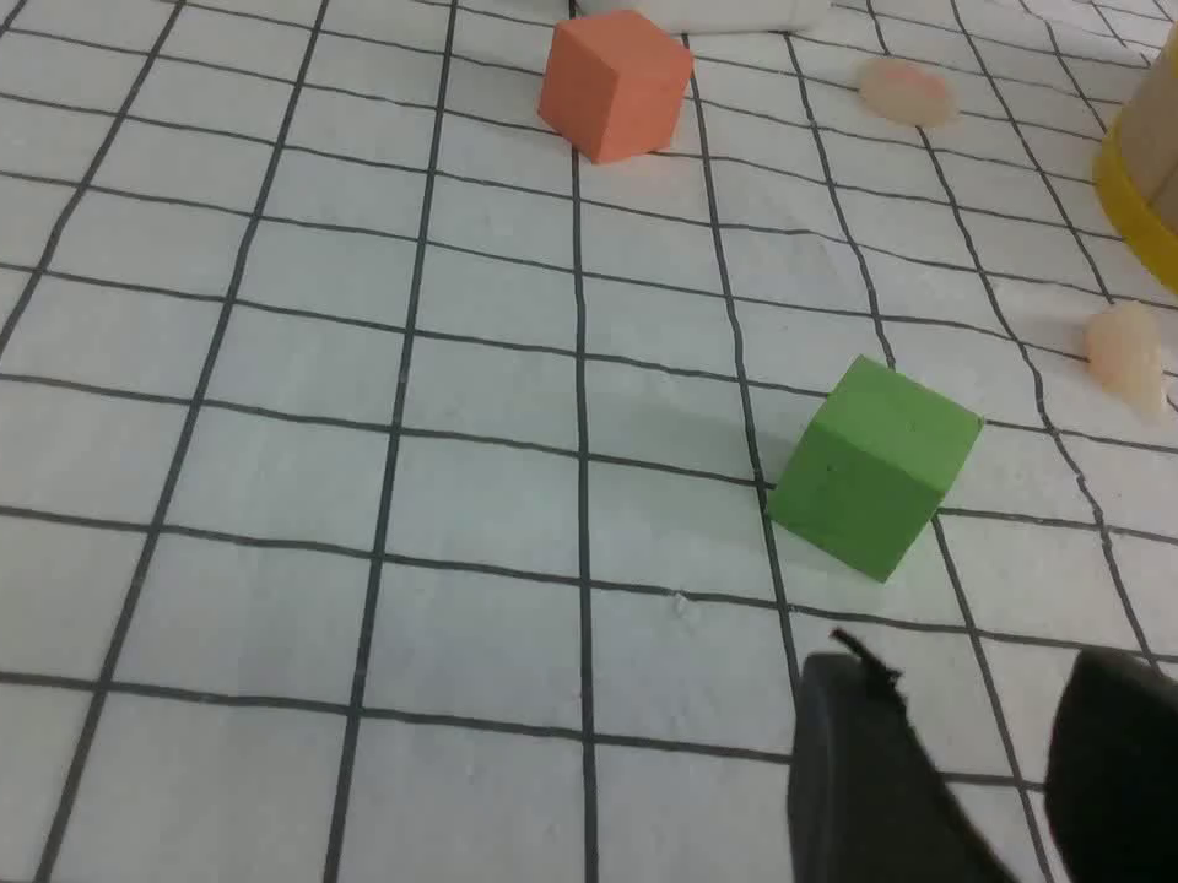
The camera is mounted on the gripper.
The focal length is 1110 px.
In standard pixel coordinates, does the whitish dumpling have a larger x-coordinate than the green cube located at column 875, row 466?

yes

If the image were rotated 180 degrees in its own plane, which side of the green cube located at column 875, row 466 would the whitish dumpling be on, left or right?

left

